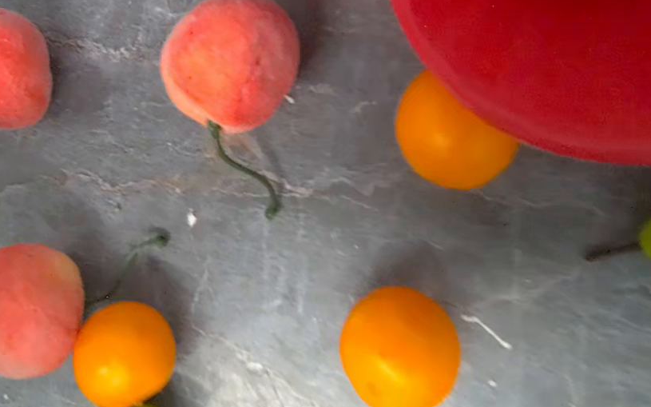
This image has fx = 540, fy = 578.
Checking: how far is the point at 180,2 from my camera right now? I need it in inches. 7.2 inches.
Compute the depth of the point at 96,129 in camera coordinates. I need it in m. 0.193 meters.
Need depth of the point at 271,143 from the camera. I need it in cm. 18.1 centimeters.
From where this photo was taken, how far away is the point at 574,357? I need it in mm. 169 millimeters.
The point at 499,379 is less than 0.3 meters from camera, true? Yes.
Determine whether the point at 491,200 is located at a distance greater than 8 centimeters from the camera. Yes.
